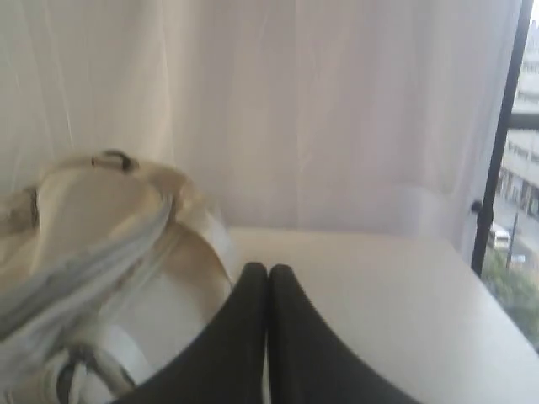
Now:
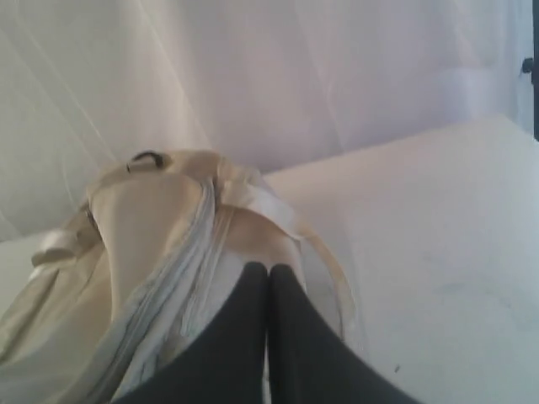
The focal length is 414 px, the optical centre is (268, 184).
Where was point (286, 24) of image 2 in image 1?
[285, 97]
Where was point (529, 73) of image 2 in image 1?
[476, 214]
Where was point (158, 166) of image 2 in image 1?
[124, 168]
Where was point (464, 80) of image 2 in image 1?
[421, 200]
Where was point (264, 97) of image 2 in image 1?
[244, 153]
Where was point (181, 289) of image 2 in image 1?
[113, 268]
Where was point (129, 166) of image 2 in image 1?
[94, 160]
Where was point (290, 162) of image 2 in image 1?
[247, 221]
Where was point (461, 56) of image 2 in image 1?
[424, 178]
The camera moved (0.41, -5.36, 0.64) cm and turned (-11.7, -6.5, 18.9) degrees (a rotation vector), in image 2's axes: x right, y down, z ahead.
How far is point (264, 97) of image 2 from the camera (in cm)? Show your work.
In image 1: (244, 153)
Lens distortion: small
Without the rotation = (244, 153) rotated by (11.7, 6.5, -18.9) degrees = (267, 69)
Disparity in y = 69 - 97 = -28 px
Pixels from centre = 69 - 184 = -115 px
Depth = (focal length * move down - pixels from centre * move ahead) / disparity = (414 * (-5.36) - (-115) * 0.64) / (-28) = (-2219.04 - (-73.6)) / (-28) = -2145.44 / (-28) = 76.6 cm
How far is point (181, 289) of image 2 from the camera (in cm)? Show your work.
In image 1: (113, 268)
Lens distortion: small
Without the rotation = (113, 268) rotated by (11.7, 6.5, -18.9) degrees = (187, 218)
Disparity in y = 218 - 289 = -71 px
Pixels from centre = 218 - 184 = 34 px
Depth = (focal length * move down - pixels from centre * move ahead) / disparity = (414 * (-5.36) - 34 * 0.64) / (-71) = (-2219.04 - 21.76) / (-71) = -2240.8 / (-71) = 31.6 cm
